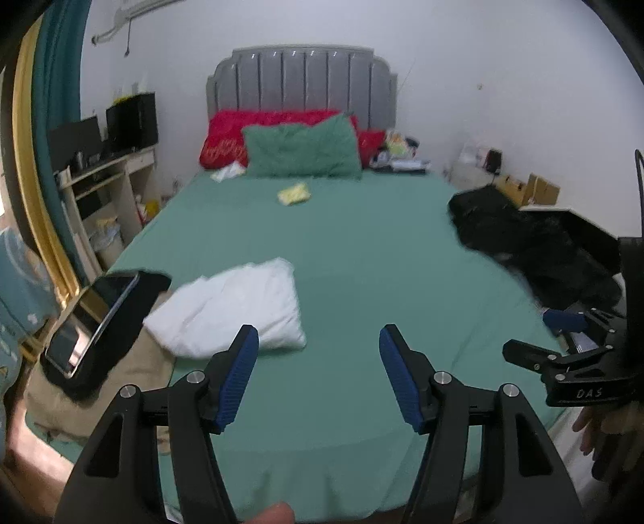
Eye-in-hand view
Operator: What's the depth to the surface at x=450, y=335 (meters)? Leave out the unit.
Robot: 0.404
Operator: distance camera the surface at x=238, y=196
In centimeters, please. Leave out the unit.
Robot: 100.3
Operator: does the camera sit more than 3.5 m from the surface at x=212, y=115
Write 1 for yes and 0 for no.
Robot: 0
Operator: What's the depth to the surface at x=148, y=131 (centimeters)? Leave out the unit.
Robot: 132.3
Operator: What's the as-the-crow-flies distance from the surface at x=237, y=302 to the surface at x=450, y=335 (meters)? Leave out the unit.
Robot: 0.395
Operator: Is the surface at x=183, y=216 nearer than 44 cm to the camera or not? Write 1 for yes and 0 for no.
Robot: 0
